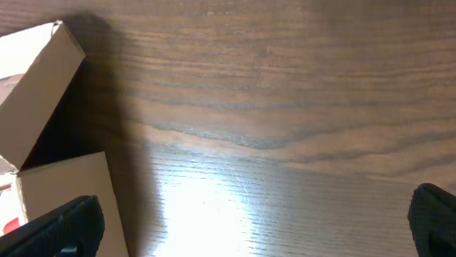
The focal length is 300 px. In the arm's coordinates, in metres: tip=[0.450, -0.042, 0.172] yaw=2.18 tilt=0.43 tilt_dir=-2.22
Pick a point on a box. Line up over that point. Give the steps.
Box: at (6, 77)
Where the gripper would land: (275, 142)
Offset right in the image: about -0.282 m
Offset up in the image: about 0.061 m
Image right, in the arm's axes = (cos(yaw), sin(yaw)) = (cos(2.18), sin(2.18)) = (-0.572, 0.820)
Image up, in the arm's axes = (-sin(yaw), cos(yaw)) = (-0.820, -0.572)
Move = offset right * image right + offset up * image up = -0.282 * (-0.572, 0.820) + 0.061 * (-0.820, -0.572) = (0.111, -0.266) m
New position = tip + move = (0.450, -0.042) + (0.111, -0.266) = (0.561, -0.308) m
Length of the move = sqrt(0.111^2 + (-0.266)^2) = 0.288 m
Already lined up (within 0.02 m)? 0.288 >= 0.02, so no
